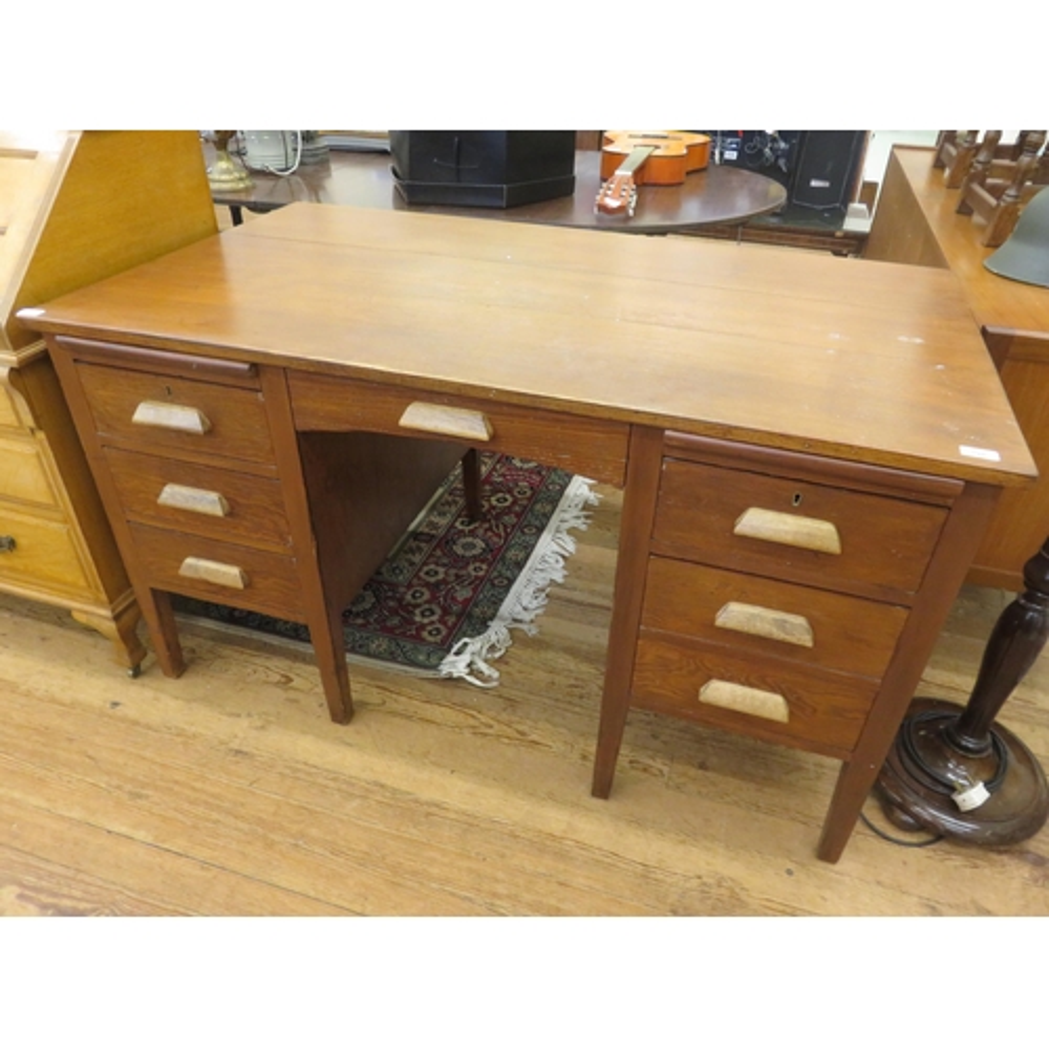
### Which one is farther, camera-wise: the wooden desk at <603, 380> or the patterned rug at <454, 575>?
patterned rug

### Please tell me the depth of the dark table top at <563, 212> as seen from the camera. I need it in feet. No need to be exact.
8

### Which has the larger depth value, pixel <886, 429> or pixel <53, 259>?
pixel <53, 259>

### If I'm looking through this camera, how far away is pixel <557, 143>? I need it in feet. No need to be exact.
8

